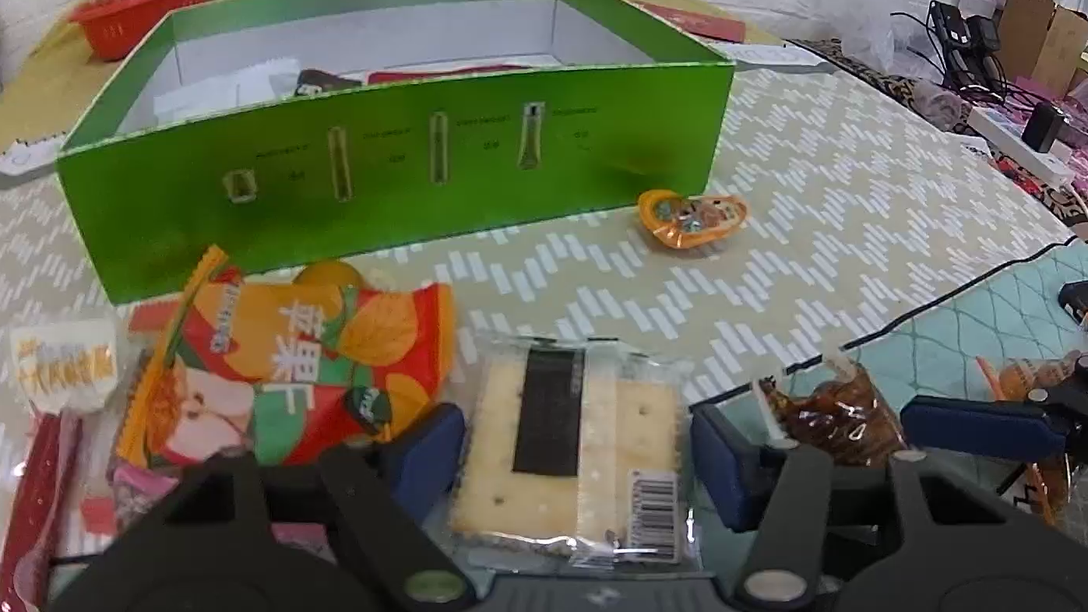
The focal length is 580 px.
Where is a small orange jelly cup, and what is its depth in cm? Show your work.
Location: (691, 218)
Endpoints: (638, 217), (742, 226)
Size in the image = √((742 − 638)² + (226 − 217)²) = 104 px
Physical size ≈ 4.4 cm
Distance = focal length × physical size / size in the image = 580 × 4.4 / 104 = 24.5 cm
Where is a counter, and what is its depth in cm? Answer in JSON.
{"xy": [863, 195], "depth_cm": 30.6}
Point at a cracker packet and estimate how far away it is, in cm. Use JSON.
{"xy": [571, 444], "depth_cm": 13.8}
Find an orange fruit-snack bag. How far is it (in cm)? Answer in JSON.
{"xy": [302, 374], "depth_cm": 14.2}
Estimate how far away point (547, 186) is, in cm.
23.5
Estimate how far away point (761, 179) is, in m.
0.298
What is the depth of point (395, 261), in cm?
21.3
